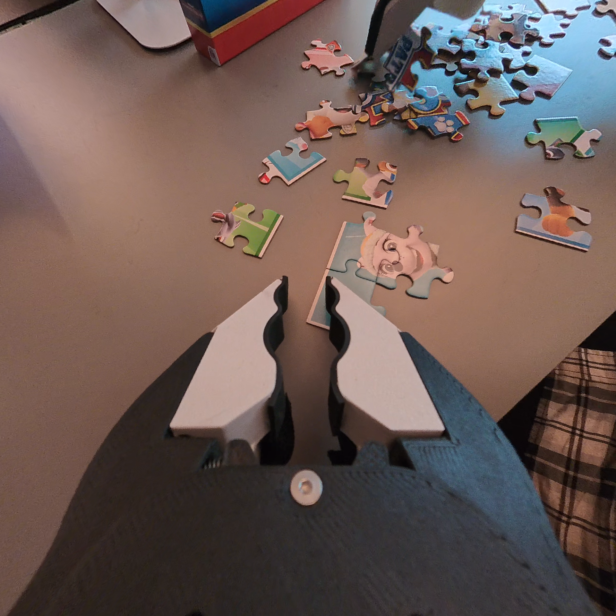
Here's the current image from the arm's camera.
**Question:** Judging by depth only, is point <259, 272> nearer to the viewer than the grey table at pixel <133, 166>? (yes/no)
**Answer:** Yes.

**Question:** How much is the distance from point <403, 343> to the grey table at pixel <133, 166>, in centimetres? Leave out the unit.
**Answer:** 24.9

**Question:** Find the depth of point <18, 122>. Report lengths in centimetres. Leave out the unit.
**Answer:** 23.9

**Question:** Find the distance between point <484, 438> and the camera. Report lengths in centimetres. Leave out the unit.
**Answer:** 6.1

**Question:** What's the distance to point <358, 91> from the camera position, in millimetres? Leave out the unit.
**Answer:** 223

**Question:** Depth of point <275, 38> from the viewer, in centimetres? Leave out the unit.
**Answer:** 25.5

